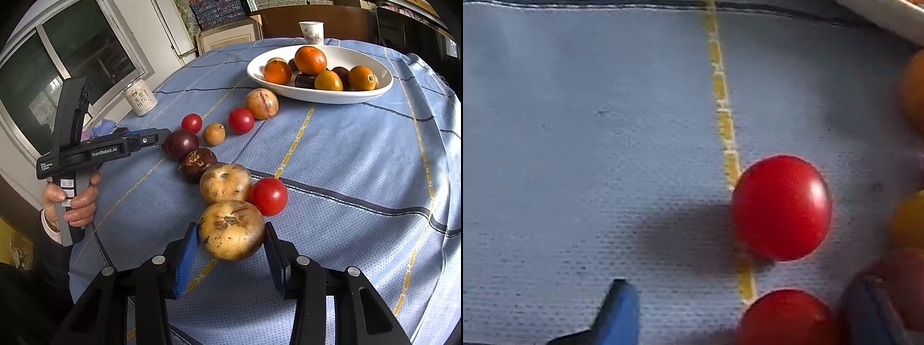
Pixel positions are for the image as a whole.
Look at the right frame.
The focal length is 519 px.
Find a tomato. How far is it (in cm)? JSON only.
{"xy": [787, 339], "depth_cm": 12.2}
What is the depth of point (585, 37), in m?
0.209
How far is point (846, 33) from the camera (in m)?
0.248
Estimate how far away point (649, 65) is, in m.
0.205
